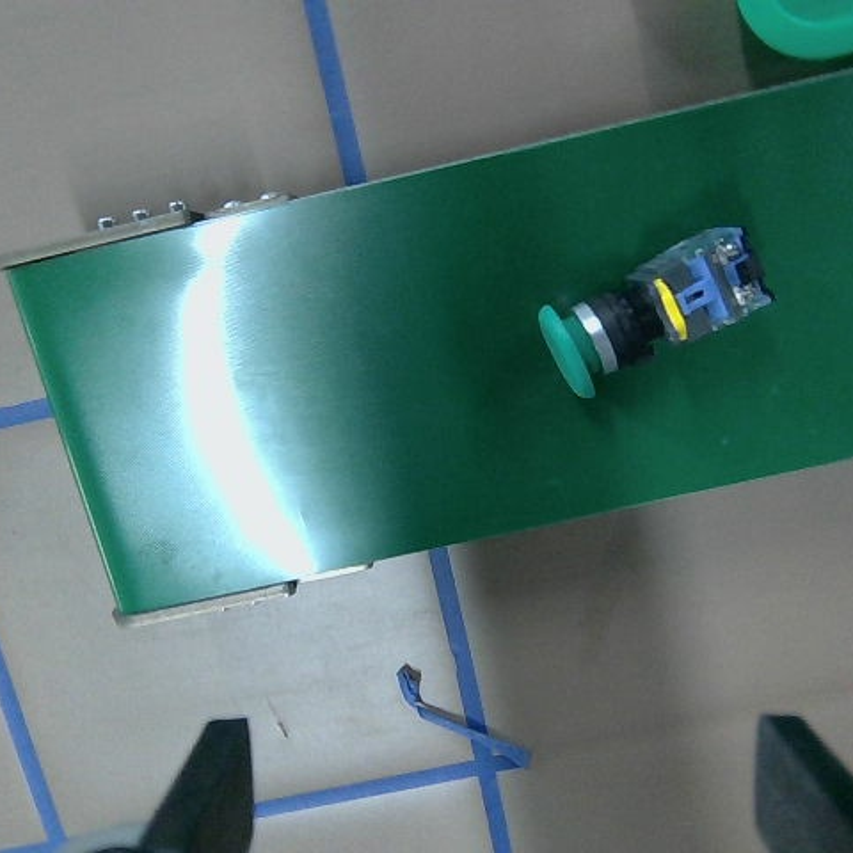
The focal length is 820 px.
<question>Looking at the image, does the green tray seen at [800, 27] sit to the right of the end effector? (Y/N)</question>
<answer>Y</answer>
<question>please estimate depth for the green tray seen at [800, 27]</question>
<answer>Roughly 0.344 m</answer>
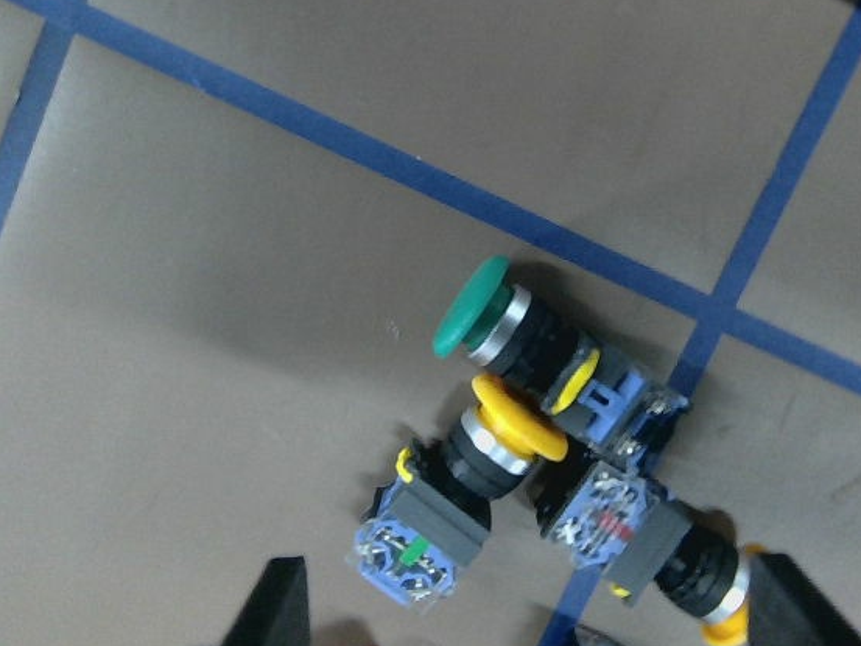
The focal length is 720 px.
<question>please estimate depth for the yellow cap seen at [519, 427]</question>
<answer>Roughly 0.222 m</answer>
